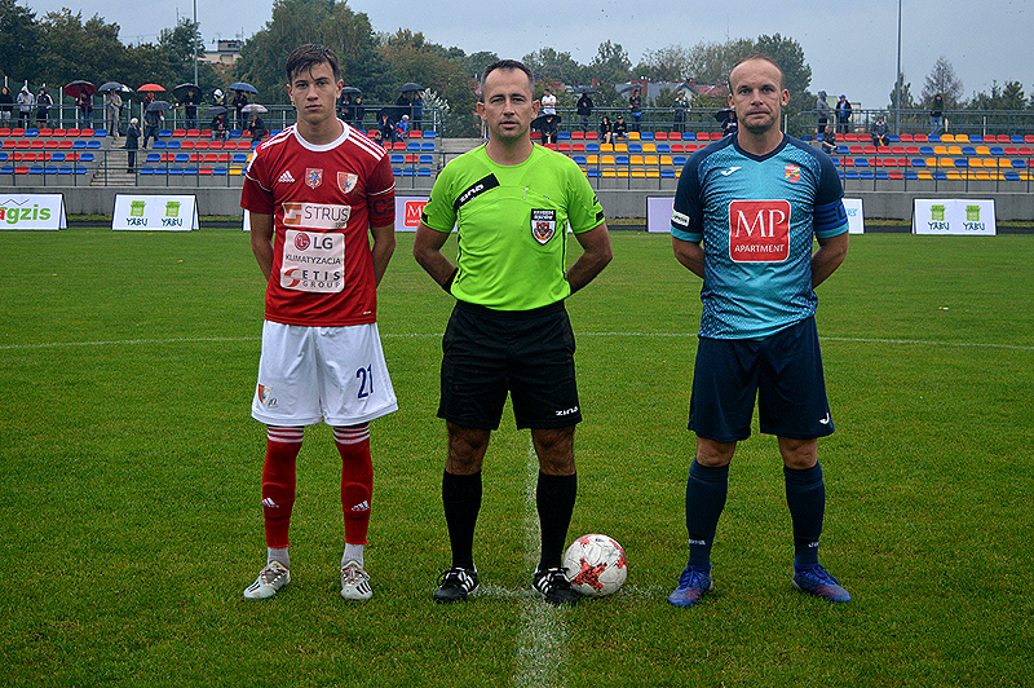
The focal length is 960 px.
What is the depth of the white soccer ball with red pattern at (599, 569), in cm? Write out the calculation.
Endpoints: (563, 565), (627, 565)
Physical size ≈ 28.5 cm
Size in the image = 627 - 563 = 64 px
Distance = focal length * physical size / size in the image = 960 * 28.5 / 64 = 427.5 cm
